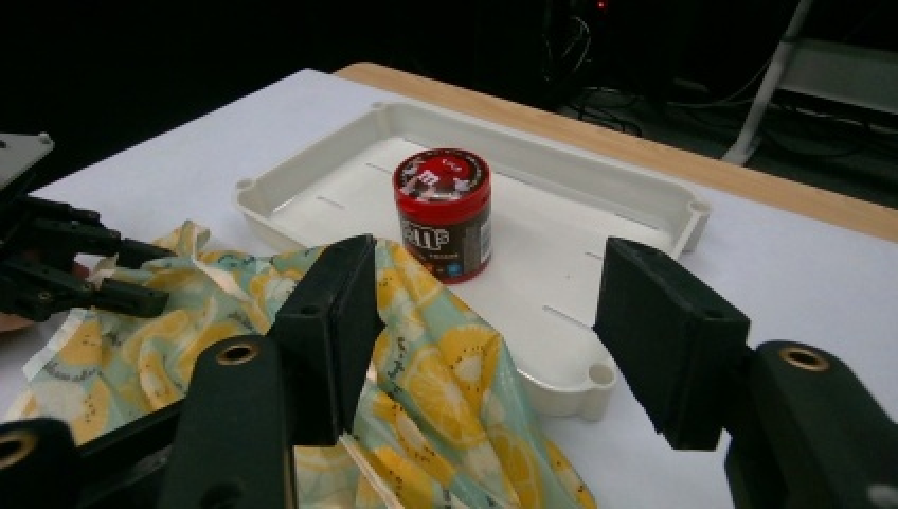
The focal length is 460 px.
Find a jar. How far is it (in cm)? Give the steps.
Pixel: (443, 213)
Edge pixels: (400, 217), (491, 215)
Apparent span = √((491 − 400)² + (217 − 215)²) = 91 px
Real span ≈ 6.0 cm
Depth = focal length × real span ÷ apparent span = 460 × 6.0 ÷ 91 = 30.3 cm
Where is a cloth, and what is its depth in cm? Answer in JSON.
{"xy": [445, 391], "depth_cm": 21.5}
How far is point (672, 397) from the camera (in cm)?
7.6
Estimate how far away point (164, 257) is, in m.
0.327
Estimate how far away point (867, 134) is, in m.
1.570
